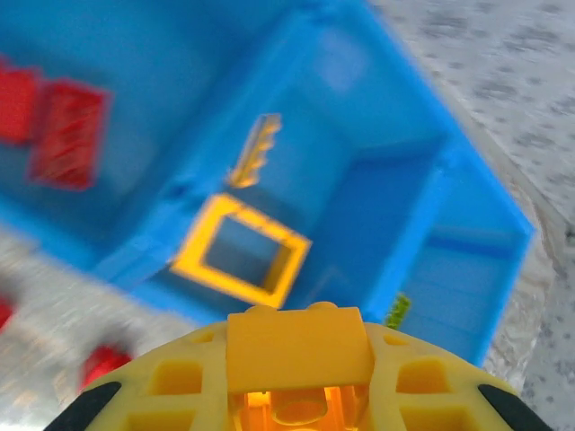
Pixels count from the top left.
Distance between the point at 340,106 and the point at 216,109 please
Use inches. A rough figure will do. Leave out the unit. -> 6
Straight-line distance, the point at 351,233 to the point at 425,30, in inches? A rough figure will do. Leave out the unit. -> 10
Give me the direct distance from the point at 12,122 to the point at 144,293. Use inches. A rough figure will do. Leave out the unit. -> 5
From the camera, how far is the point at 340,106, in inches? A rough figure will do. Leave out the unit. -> 13
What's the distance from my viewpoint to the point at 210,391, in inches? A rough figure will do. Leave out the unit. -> 2
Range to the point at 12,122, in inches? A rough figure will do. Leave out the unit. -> 8
